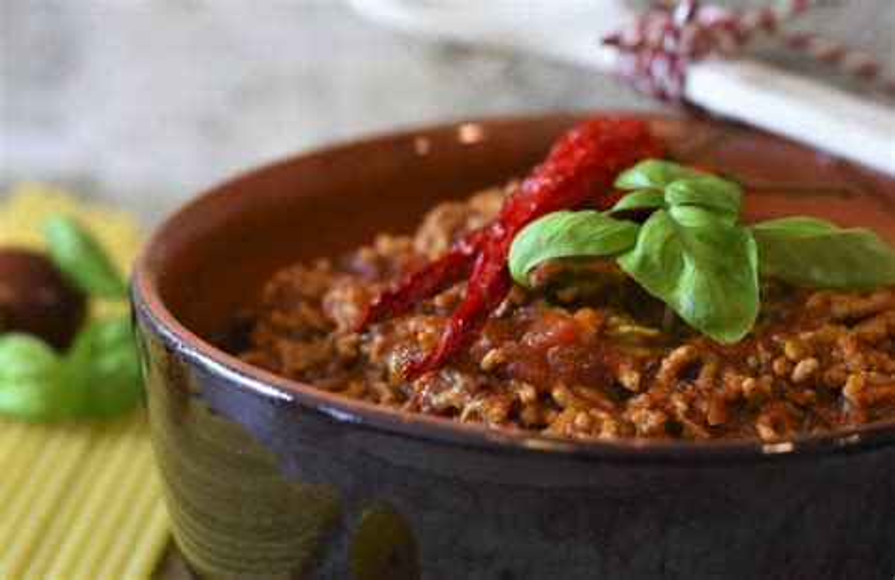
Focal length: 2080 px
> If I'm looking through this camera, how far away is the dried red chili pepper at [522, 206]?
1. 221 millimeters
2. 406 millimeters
2
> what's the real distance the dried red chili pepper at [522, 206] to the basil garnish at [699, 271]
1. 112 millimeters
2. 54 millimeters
2
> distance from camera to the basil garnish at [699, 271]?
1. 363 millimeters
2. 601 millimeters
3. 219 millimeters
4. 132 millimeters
1
